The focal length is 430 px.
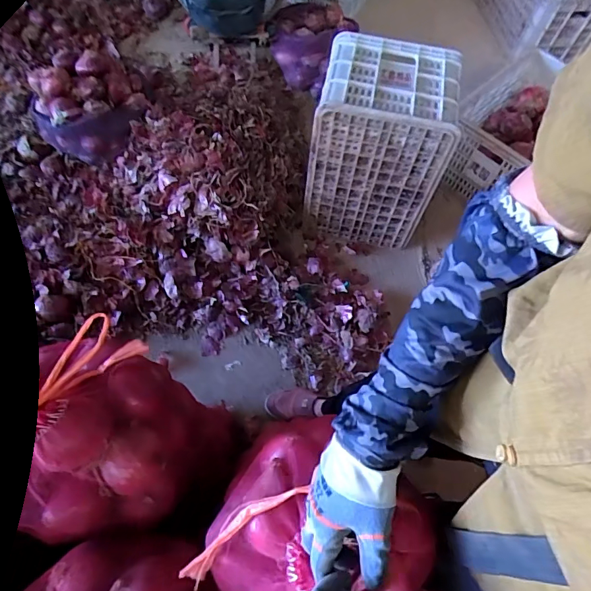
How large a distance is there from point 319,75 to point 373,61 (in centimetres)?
80.0

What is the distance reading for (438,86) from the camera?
3.583 feet

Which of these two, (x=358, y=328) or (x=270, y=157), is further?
(x=270, y=157)

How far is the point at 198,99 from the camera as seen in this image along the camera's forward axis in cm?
182.5

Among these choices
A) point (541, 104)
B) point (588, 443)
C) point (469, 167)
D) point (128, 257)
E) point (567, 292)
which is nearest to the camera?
point (588, 443)

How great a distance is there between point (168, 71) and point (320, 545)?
2.021 m

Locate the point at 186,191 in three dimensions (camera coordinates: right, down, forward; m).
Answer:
(-0.326, -0.312, 1.279)

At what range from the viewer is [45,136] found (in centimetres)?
151.1

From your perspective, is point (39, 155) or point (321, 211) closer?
point (321, 211)

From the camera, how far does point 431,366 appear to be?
342mm

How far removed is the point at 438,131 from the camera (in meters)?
1.031

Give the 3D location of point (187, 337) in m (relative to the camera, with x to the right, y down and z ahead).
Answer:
(-0.325, 0.126, 1.285)

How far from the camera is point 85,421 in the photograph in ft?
1.708

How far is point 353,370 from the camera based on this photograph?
125.1 cm

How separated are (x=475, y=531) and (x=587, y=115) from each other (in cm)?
32.4

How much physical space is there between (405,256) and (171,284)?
792mm

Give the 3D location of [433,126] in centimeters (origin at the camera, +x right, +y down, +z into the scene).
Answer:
(32.7, -40.1, 101.4)

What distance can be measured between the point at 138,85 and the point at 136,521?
1480mm

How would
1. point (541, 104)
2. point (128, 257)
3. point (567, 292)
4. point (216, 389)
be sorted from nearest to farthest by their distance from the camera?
1. point (567, 292)
2. point (216, 389)
3. point (128, 257)
4. point (541, 104)

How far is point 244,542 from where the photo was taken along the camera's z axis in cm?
50.1

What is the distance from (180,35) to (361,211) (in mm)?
1446

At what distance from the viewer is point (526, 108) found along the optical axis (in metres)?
1.700

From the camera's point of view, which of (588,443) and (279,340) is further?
(279,340)
